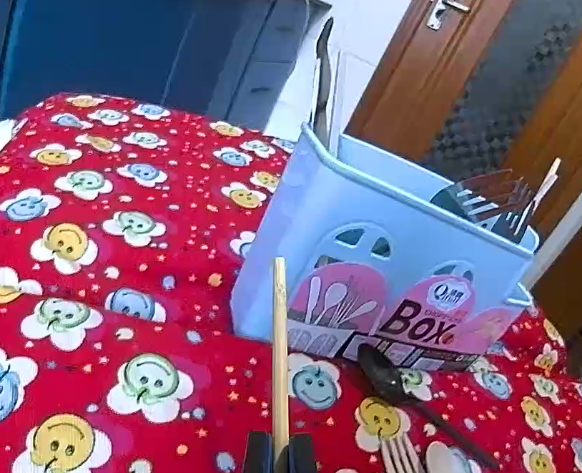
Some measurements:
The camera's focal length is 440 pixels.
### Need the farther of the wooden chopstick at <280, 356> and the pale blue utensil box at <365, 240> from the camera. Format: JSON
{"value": "pale blue utensil box"}

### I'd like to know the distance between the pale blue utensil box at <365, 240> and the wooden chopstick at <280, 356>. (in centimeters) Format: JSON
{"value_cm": 9.0}

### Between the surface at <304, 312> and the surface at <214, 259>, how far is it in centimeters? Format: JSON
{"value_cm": 8.2}

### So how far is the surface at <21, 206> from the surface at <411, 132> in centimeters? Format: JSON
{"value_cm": 148.1}

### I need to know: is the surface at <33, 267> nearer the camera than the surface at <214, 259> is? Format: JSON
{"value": true}

